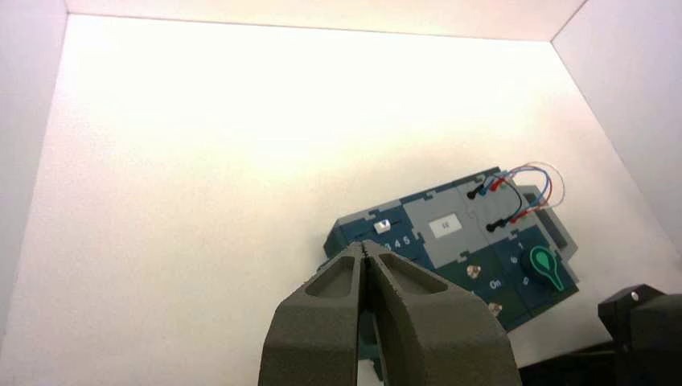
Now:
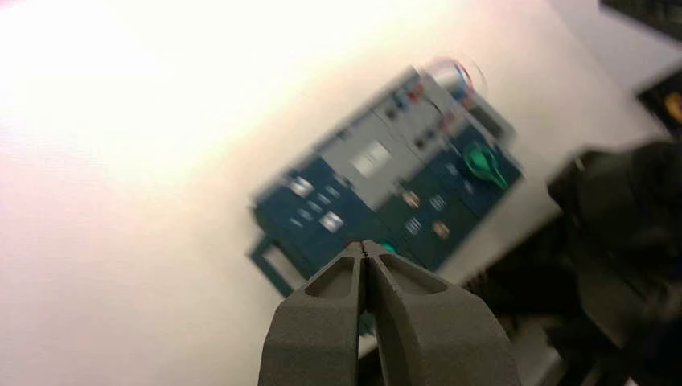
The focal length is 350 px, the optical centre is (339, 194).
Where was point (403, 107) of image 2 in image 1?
[482, 192]
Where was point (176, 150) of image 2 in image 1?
[277, 164]
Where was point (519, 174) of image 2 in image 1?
[573, 285]
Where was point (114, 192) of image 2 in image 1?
[216, 178]
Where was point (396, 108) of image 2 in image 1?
[475, 191]
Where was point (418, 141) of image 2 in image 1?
[489, 226]
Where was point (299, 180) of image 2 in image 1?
[379, 218]
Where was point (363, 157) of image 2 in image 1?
[439, 222]
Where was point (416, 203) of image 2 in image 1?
[476, 276]
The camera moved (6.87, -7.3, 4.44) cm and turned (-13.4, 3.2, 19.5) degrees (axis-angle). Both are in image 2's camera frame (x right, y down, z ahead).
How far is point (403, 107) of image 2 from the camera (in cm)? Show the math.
In image 1: (482, 192)
Lens distortion: small
Without the rotation = (482, 192) rotated by (13.4, -3.2, -19.5) degrees = (443, 65)
Shift in y = 65 − 107 = -42 px
Pixels from centre = 65 − 194 = -129 px
Depth = (focal length × move down − pixels from centre × move ahead) / shift = (350 × (-7.3) − (-129) × 4.44) / (-42) = (-2555 − (-572.76)) / (-42) = -1982.24 / (-42) = 47.2 cm
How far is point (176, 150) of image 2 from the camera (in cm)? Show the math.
In image 1: (277, 164)
Lens distortion: small
Without the rotation = (277, 164) rotated by (13.4, -3.2, -19.5) degrees = (233, 107)
Shift in x = 233 − 176 = 57 px
Pixels from centre = 233 − 339 = -106 px
Depth = (focal length × move right − pixels from centre × move ahead) / shift = (350 × 6.87 − (-106) × 4.44) / 57 = (2404.5 − (-470.64)) / 57 = 2875.14 / 57 = 50.4 cm
